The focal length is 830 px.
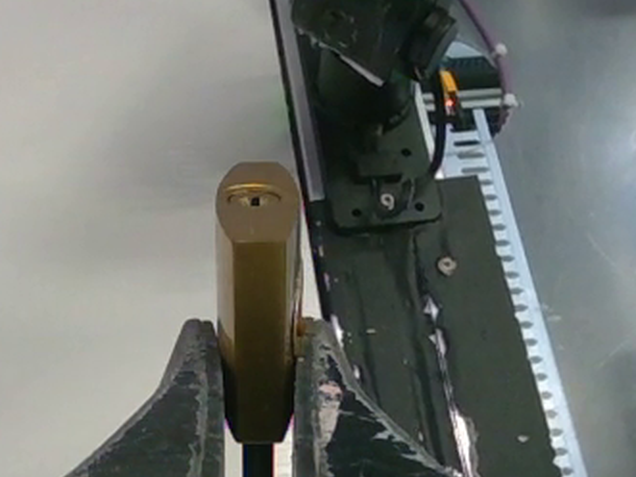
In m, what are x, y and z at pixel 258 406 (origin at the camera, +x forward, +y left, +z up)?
(0.103, 0.008, -0.021)

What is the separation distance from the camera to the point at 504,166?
55.5cm

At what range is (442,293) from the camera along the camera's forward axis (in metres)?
0.508

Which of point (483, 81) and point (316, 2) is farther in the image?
point (483, 81)

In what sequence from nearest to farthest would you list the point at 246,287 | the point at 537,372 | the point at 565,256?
the point at 246,287, the point at 537,372, the point at 565,256

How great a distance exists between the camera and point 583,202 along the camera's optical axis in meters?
0.548

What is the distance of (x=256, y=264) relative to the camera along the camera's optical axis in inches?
4.35

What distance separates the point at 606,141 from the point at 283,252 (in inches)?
19.94

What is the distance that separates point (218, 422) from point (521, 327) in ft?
1.407

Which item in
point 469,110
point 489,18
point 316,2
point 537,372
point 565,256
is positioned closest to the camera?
point 316,2

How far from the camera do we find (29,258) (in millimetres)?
494

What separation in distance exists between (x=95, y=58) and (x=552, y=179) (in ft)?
1.045

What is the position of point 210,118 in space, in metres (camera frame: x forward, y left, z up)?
(0.550, 0.072, 0.080)

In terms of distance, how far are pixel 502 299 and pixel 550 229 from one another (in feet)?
0.205

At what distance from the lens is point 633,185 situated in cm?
55.7

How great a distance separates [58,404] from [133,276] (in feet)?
0.286

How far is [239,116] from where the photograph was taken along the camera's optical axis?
0.553 m

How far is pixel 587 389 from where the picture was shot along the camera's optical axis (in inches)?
19.39

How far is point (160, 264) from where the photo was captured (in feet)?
1.647

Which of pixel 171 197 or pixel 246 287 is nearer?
pixel 246 287

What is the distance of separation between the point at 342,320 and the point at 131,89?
21.3 cm

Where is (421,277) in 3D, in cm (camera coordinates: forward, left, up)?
(51.0, -6.2, -2.4)

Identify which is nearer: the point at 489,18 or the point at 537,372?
the point at 537,372
